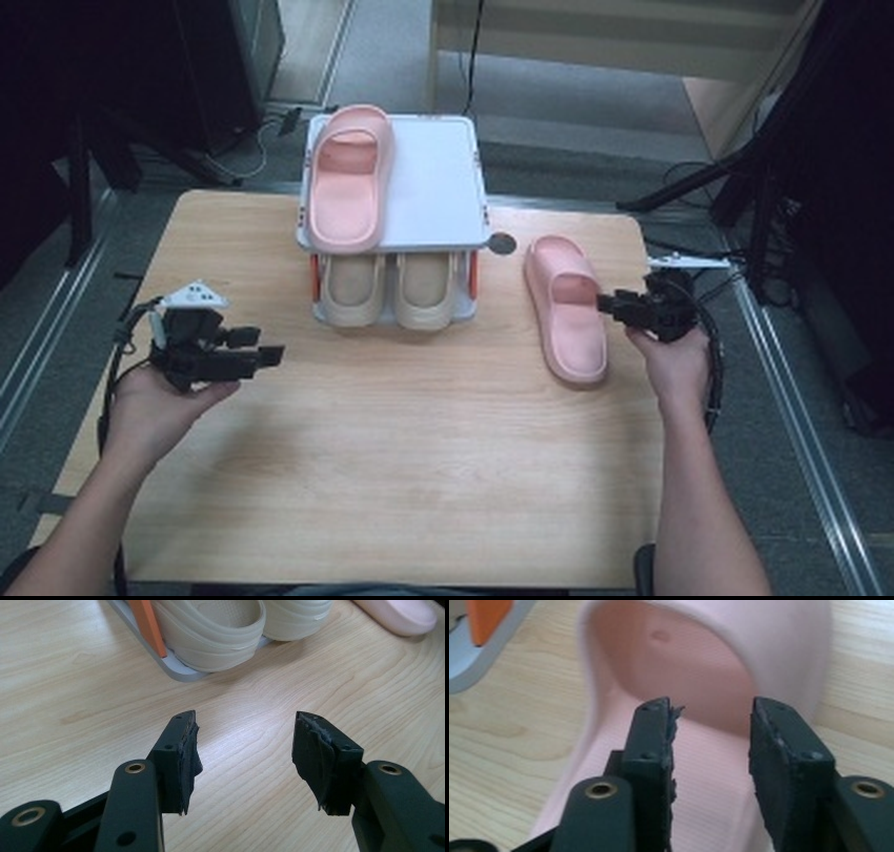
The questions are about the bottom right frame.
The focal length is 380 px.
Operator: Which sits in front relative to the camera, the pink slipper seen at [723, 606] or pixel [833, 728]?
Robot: the pink slipper seen at [723, 606]
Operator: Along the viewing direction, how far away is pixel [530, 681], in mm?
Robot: 231 millimetres
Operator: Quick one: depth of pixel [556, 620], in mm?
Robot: 252 millimetres
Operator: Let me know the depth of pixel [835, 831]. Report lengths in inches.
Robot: 2.8 inches
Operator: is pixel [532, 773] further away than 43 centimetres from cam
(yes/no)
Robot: no
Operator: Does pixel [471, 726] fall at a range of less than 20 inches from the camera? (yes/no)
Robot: yes
